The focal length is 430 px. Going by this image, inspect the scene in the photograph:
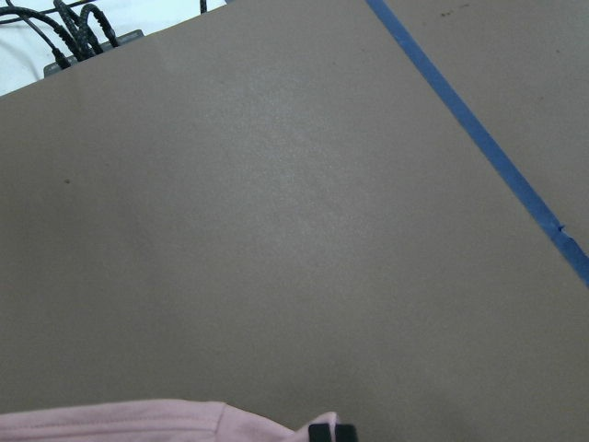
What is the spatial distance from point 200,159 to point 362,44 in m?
0.125

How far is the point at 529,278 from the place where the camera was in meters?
0.207

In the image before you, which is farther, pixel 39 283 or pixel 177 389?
pixel 39 283

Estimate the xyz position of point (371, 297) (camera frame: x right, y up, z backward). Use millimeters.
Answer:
(37, -38, -206)

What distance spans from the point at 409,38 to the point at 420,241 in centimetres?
13.6

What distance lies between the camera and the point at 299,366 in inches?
7.67

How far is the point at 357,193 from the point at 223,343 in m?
0.102

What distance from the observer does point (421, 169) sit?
0.232 metres

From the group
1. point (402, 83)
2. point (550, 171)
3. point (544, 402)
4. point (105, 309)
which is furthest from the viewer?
point (402, 83)

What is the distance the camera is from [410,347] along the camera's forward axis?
7.74 inches

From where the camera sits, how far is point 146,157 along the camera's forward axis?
241 mm

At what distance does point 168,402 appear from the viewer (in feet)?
0.617

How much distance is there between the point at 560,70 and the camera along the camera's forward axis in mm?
255

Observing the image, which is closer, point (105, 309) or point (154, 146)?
point (105, 309)

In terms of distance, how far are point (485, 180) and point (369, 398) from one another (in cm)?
12.8

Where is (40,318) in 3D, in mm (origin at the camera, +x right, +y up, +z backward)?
(-125, -48, -208)

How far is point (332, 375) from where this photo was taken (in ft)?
0.634

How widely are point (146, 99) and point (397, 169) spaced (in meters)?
0.154

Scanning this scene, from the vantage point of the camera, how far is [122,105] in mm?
256

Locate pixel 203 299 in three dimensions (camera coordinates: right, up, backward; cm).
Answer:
(-4.5, -3.9, -20.9)

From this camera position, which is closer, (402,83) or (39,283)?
(39,283)

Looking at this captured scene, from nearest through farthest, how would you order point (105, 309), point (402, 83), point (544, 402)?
point (544, 402) < point (105, 309) < point (402, 83)

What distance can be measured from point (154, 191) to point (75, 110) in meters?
0.078
